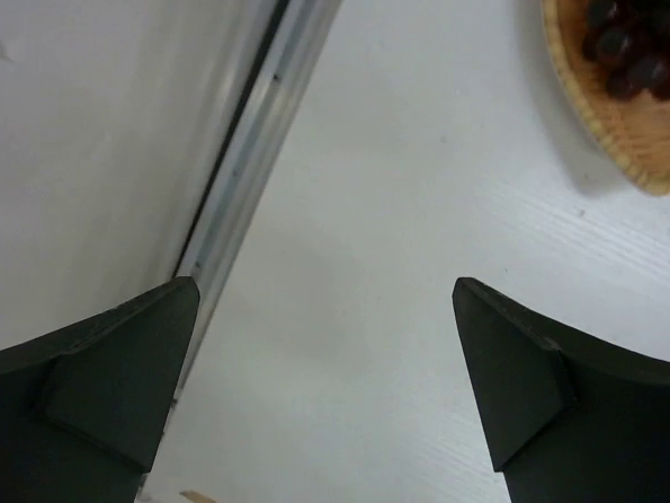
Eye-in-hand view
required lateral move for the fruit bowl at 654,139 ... right
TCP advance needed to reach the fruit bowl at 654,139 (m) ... 0.133
